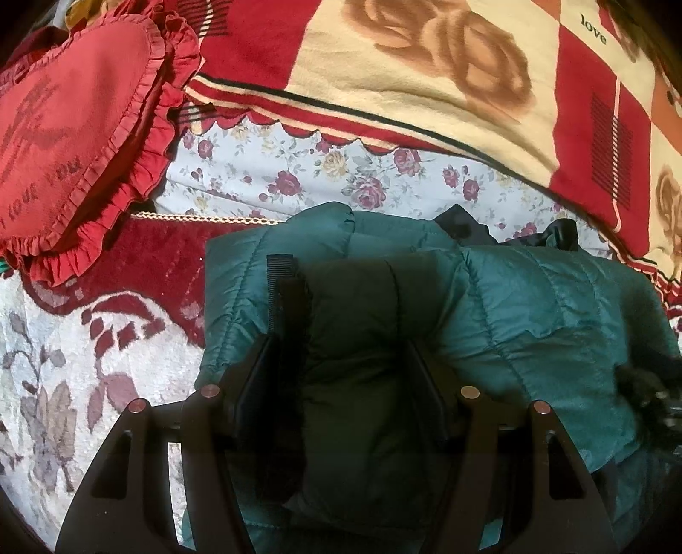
> Depth estimate for the surface at column 543, row 324, please. (in cm) Format: JSON
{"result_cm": 10.8}
> From where the camera sits, does the surface at column 321, row 339 lie nearer than the surface at column 521, row 228? Format: JSON
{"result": true}
> Compare the depth of the surface at column 122, row 236 and the surface at column 136, row 138. Which is farther? Format: JSON
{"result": "surface at column 122, row 236"}
> What distance separates the surface at column 307, row 184 from the camera, in cm? Format: JSON
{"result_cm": 22.6}
> Please tell me the depth of the surface at column 119, row 223 as seen from the camera. (in cm) Format: JSON
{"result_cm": 20.9}
